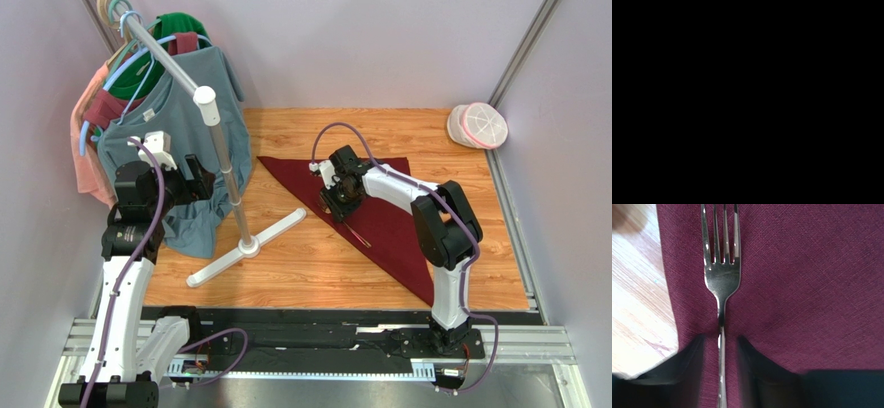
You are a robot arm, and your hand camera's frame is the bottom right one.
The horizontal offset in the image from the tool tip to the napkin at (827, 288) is 7 centimetres to the right.
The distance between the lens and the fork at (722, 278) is 13 centimetres.
